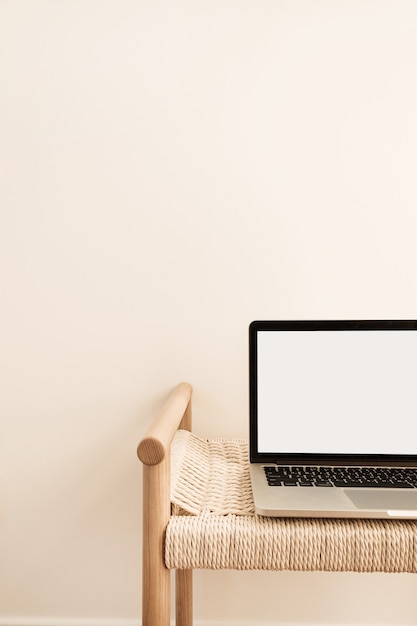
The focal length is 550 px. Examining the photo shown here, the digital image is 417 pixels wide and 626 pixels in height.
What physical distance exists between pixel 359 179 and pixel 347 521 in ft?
2.33

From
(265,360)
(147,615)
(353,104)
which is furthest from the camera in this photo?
(353,104)

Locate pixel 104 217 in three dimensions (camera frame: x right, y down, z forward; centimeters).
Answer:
(-22, -20, 117)

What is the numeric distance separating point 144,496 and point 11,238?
2.29ft

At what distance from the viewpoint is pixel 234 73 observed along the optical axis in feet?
3.79

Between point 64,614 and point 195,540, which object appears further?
point 64,614

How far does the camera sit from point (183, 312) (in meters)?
1.17

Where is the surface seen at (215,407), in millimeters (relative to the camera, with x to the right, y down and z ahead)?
(15, 202, 1176)

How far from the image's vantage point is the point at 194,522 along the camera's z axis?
728 millimetres

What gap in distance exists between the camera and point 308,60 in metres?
1.16

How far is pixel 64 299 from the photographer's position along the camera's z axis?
117 centimetres

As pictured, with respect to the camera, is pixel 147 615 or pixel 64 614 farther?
pixel 64 614

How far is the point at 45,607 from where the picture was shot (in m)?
1.20

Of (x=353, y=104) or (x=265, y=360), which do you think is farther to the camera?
(x=353, y=104)

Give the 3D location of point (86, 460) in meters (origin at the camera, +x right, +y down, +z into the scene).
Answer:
(-0.26, 0.32, 1.19)

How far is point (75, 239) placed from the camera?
117 cm

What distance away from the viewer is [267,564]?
0.71 metres

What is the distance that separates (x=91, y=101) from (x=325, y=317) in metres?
0.68

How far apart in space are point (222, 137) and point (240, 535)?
80cm

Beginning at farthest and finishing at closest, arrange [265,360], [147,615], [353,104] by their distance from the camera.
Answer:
[353,104] > [265,360] > [147,615]

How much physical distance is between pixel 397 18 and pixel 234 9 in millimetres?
341

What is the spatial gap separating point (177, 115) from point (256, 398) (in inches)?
24.8

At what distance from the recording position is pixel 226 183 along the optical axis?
116cm
